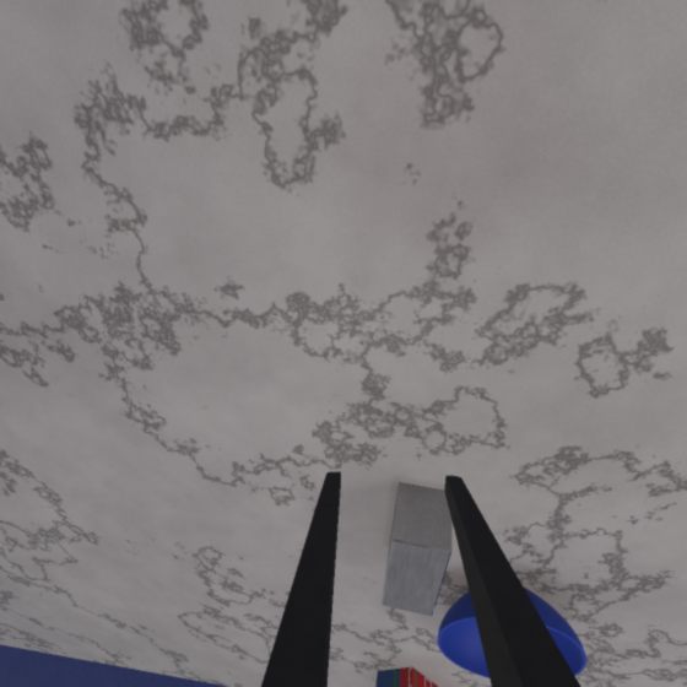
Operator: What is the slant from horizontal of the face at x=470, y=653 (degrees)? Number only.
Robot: 66
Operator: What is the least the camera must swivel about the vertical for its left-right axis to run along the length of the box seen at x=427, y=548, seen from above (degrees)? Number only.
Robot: 88
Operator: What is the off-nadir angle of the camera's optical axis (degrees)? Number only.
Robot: 36
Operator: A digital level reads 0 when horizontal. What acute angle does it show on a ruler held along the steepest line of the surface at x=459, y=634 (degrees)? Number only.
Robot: 56
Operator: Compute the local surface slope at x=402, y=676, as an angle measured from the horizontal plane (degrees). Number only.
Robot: 90
